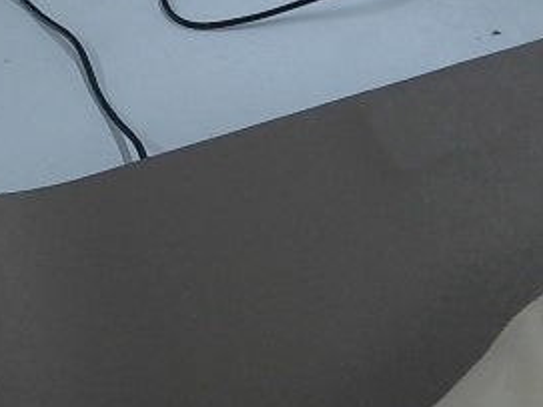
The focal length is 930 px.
Looking at this photo, is the spot at pixel (517, 345) or the spot at pixel (53, 371) farther from where the picture was taken? Answer: the spot at pixel (53, 371)
Estimate the distance between the camera and the spot at pixel (355, 329). Answer in millimetres. Write numbers in words. Answer: two hundred sixty-nine millimetres
distance the spot at pixel (85, 319) and the spot at pixel (153, 327)
Answer in millimetres. Write numbers in words. Answer: twenty-one millimetres
Report the depth value at the spot at pixel (153, 327). Answer in millimetres. Write numbers in words. Answer: two hundred seventy-two millimetres
